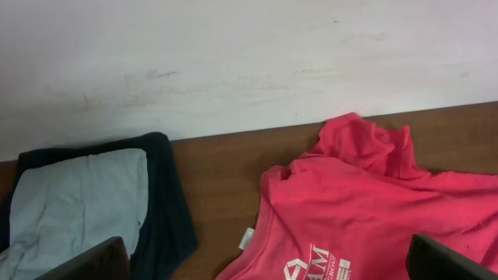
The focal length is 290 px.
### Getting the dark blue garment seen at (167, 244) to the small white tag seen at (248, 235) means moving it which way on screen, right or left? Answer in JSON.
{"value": "right"}

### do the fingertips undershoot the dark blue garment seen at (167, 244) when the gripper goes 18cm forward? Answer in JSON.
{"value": true}

